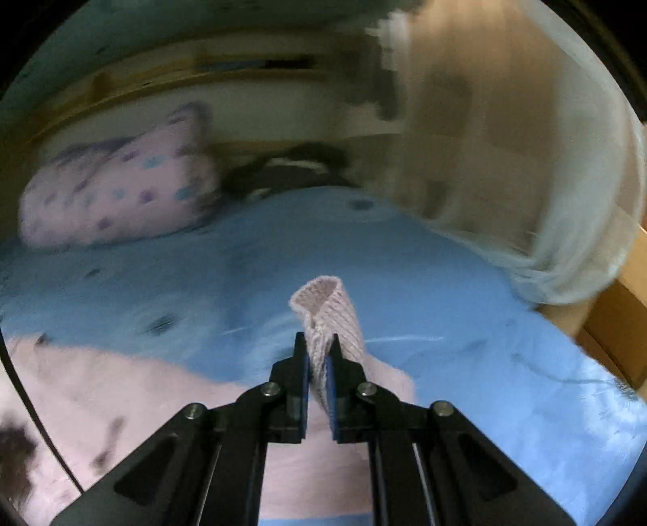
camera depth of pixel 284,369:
92 mm
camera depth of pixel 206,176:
661 mm
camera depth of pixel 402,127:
576 mm
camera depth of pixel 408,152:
563 mm
